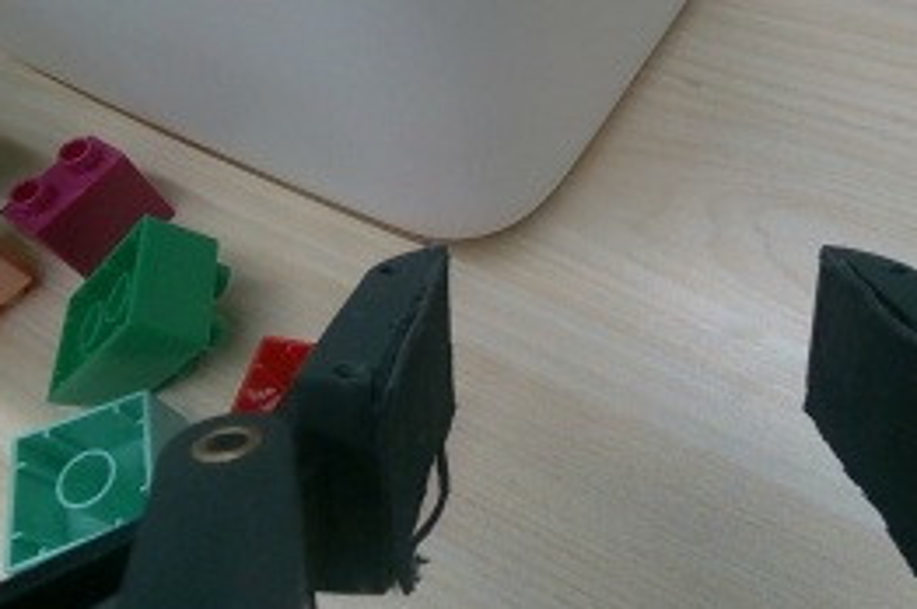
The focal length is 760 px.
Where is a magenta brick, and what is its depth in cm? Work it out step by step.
Pixel: (75, 208)
Opposite edges: (46, 245), (131, 166)
Span in pixels = √((131 − 46)² + (245 − 166)²) = 116 px
True span ≈ 3.0 cm
Distance = focal length × true span ÷ span in pixels = 760 × 3.0 ÷ 116 = 19.7 cm
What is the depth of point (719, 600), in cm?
16.1
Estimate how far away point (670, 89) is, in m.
0.244
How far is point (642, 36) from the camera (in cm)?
22.1
